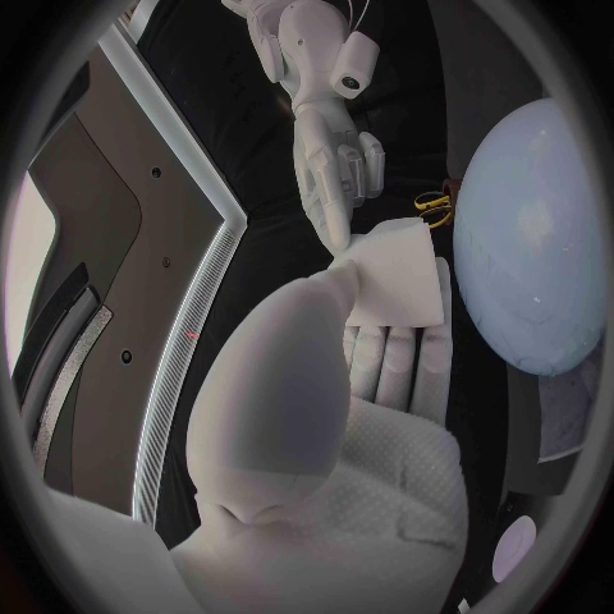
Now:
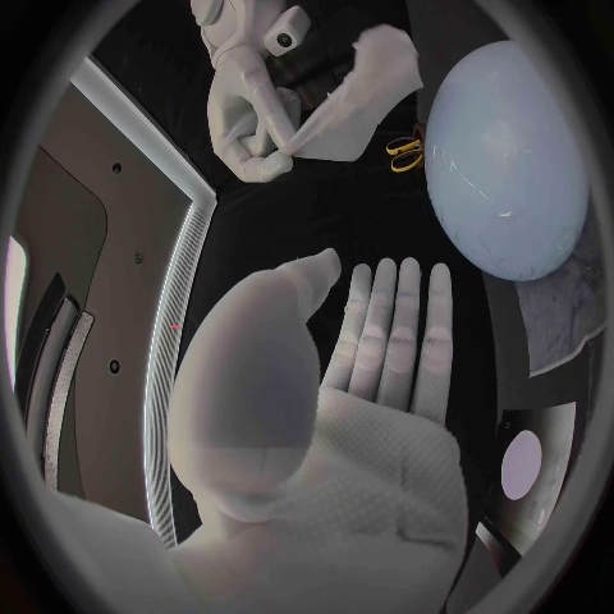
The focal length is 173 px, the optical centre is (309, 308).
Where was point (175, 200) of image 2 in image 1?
[208, 216]
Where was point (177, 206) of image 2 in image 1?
[209, 222]
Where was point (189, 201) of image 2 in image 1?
[221, 219]
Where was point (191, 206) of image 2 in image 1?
[222, 225]
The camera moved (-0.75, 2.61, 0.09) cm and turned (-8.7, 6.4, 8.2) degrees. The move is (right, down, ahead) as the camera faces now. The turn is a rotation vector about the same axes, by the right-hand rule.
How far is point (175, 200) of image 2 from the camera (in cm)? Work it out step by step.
In image 1: (208, 216)
Lens distortion: too large to triangulate
Estimated depth ≈ 98.7 cm
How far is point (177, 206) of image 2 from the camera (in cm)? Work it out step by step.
In image 1: (209, 222)
Lens distortion: too large to triangulate
Estimated depth ≈ 100.4 cm
